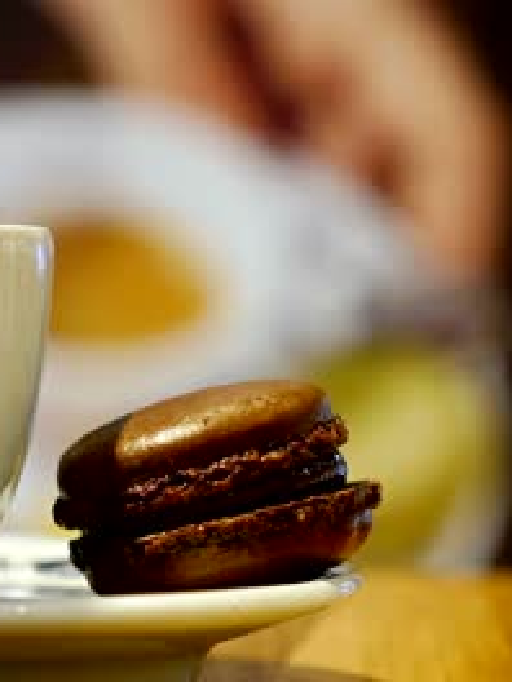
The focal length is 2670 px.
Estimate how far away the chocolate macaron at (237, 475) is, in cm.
35.4
